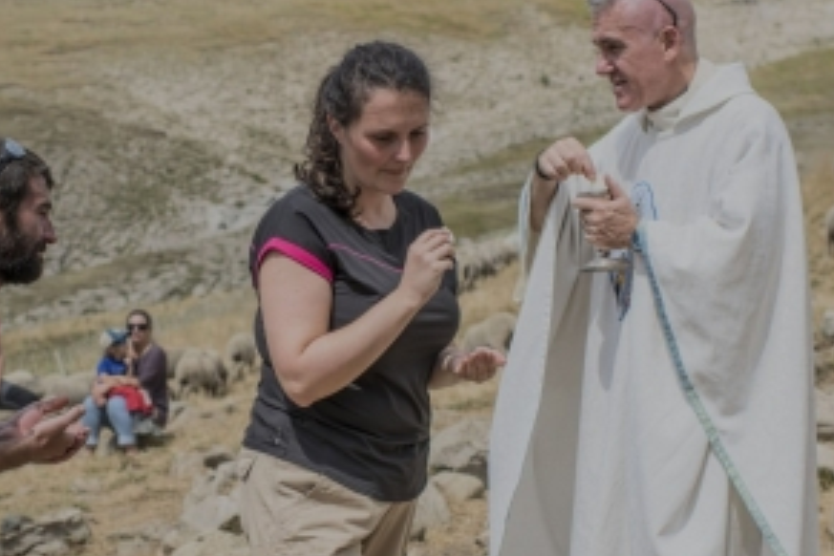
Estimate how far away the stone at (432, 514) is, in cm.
830.5
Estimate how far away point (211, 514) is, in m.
9.090
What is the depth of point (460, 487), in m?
8.781
